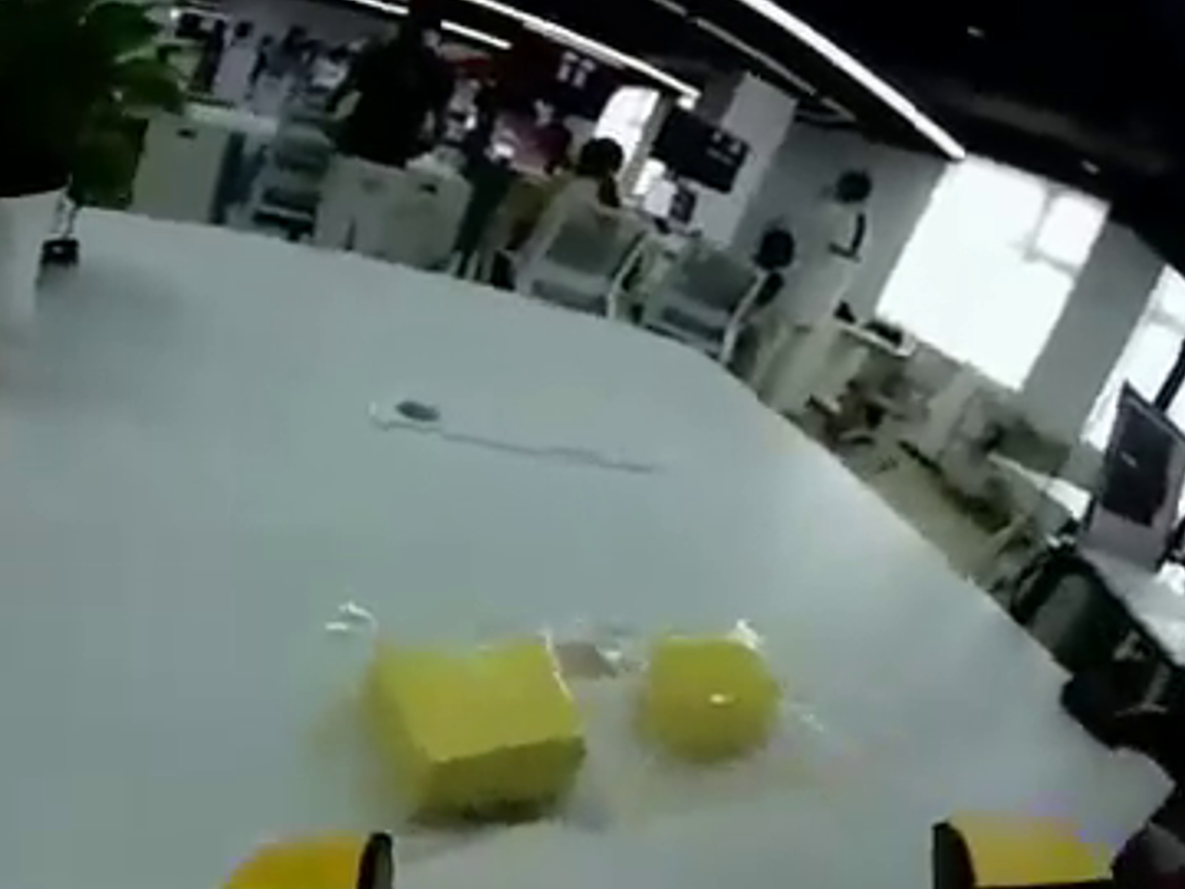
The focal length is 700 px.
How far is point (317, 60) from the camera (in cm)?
453.4
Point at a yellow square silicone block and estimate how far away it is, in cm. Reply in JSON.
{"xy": [475, 719], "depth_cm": 28.5}
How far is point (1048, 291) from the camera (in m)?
4.58
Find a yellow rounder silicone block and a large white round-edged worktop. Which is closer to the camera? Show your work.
Yellow rounder silicone block: pixel (712, 689), depth ≈ 38.6 cm
Large white round-edged worktop: pixel (93, 614), depth ≈ 26.0 cm
Comparison: 26.0 < 38.6
Closer: large white round-edged worktop
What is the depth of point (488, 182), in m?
3.19
